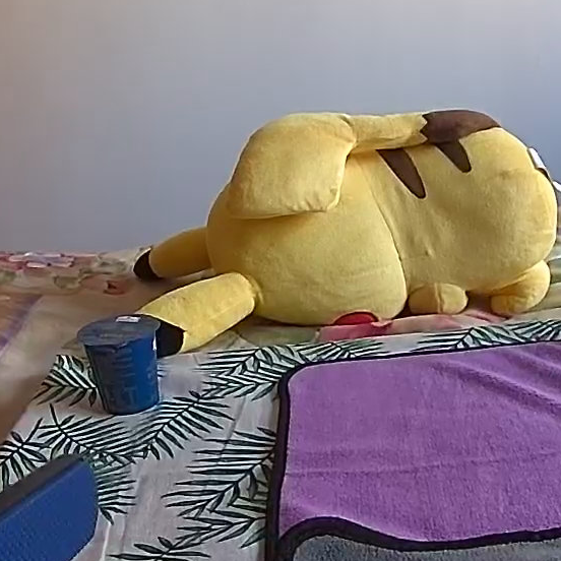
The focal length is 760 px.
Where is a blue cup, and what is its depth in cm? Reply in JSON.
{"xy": [121, 366], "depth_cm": 56.3}
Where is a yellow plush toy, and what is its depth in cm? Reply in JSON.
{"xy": [380, 234], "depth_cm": 77.2}
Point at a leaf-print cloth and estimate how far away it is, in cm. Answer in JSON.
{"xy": [177, 457], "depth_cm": 51.1}
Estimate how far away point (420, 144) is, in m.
0.800
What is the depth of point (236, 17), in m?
1.662
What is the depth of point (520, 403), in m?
0.542
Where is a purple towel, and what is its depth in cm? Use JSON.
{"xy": [472, 437], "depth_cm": 50.5}
